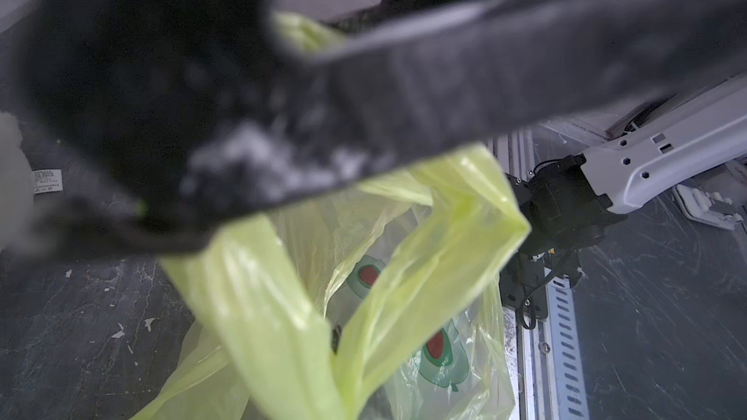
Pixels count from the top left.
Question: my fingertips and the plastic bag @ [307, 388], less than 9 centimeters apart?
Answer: yes

